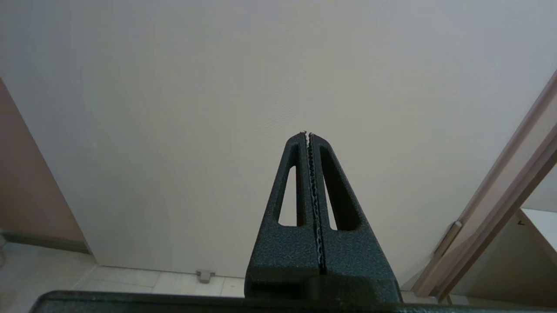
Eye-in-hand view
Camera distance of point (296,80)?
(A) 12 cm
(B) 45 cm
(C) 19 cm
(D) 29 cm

B

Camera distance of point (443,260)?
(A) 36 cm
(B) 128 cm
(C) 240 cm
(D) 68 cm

D

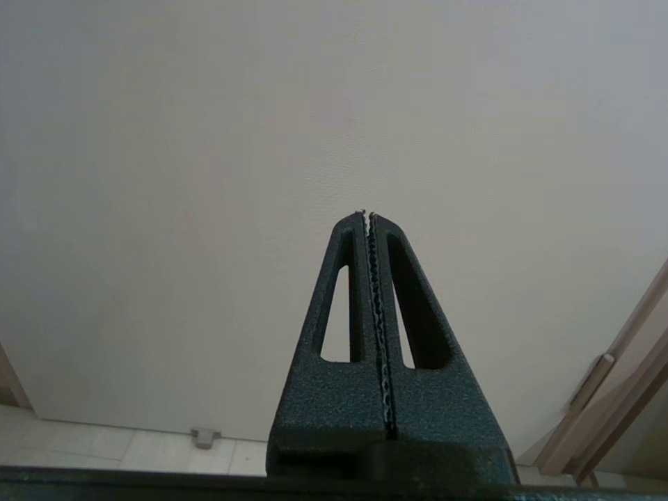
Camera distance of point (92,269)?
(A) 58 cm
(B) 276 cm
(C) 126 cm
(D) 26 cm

A

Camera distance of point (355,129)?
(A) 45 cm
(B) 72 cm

A

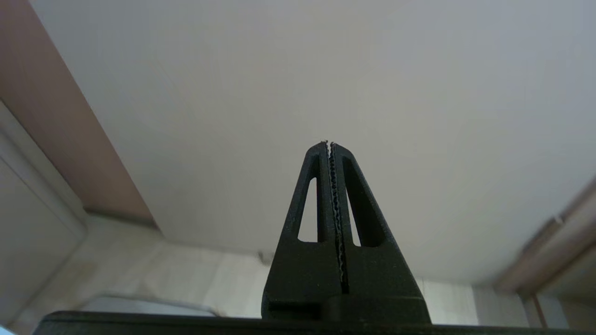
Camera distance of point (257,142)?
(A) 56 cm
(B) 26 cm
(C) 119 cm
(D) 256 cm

A

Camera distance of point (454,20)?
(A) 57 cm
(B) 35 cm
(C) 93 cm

B

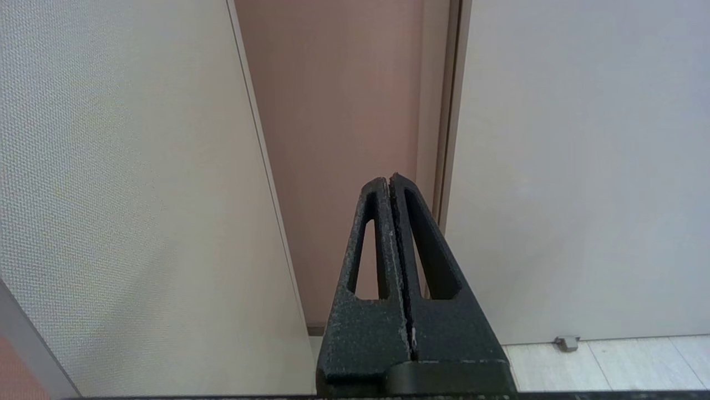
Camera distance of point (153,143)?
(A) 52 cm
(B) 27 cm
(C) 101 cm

B

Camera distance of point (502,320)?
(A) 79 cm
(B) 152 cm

A

